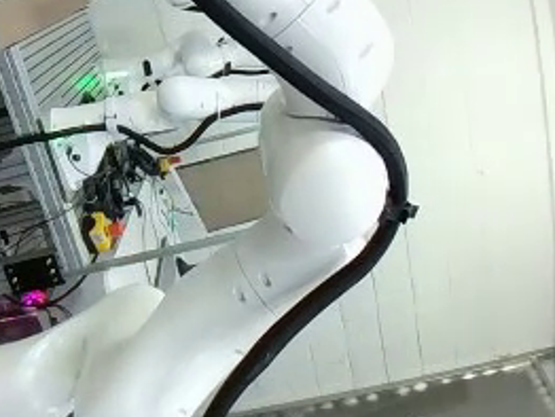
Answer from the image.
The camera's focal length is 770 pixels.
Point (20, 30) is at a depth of 6 feet.
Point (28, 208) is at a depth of 7 feet.
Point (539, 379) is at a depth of 13 feet.
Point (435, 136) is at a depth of 12 feet.
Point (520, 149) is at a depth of 12 feet.
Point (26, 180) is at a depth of 6 feet.
